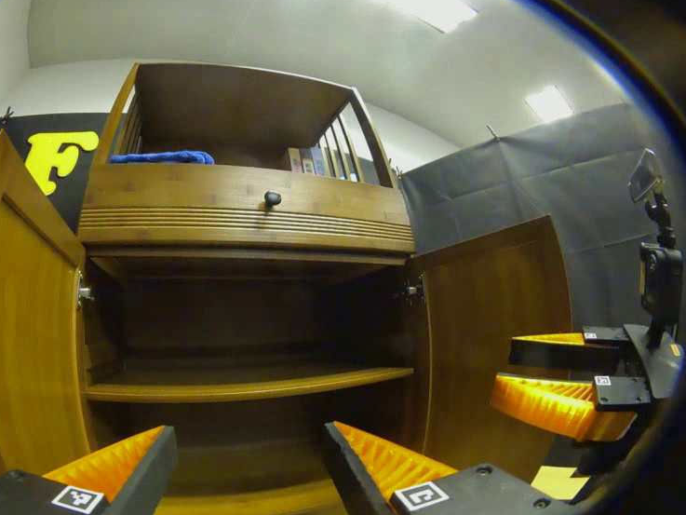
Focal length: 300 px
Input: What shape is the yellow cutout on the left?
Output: It is shaped like the letter F.
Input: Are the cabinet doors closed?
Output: No, they are open.
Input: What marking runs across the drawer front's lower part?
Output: It has a band of horizontal grooves.
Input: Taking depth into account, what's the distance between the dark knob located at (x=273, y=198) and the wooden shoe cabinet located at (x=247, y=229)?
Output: The Euclidean distance from the dark knob located at (x=273, y=198) to the wooden shoe cabinet located at (x=247, y=229) measures 6.6 cm.
